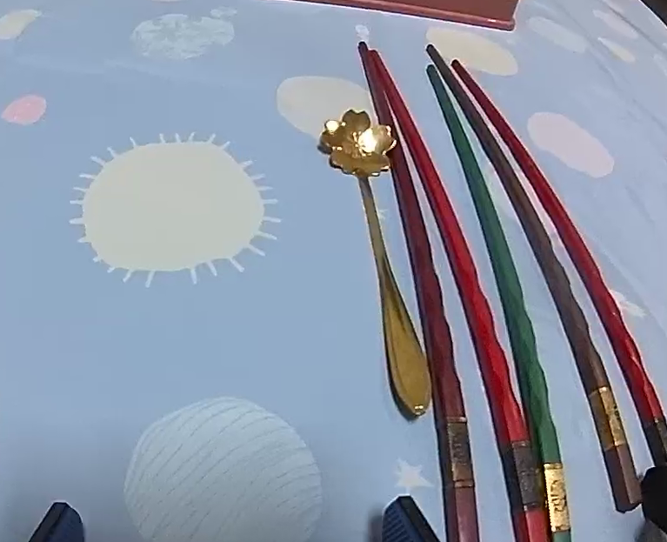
Taking depth into account, the chopstick at (x=437, y=324) and the spoon at (x=381, y=252) are 3.1 cm apart.
Checking the surface at (x=494, y=113) against the spoon at (x=381, y=252), the one with less depth is the spoon at (x=381, y=252).
Seen from the camera, the chopstick at (x=437, y=324) lies at a depth of 16.3 cm.
Out of the surface at (x=564, y=132) and the surface at (x=127, y=330), closest to the camera is the surface at (x=127, y=330).
From the lens, the surface at (x=166, y=432) is about 12.8 cm away.
The range from the camera to the surface at (x=226, y=122) is 20.6 cm.
In this image, the depth of the surface at (x=408, y=453) is roughly 13.7 cm.
The surface at (x=243, y=446) has a depth from the camera of 13.0 cm.
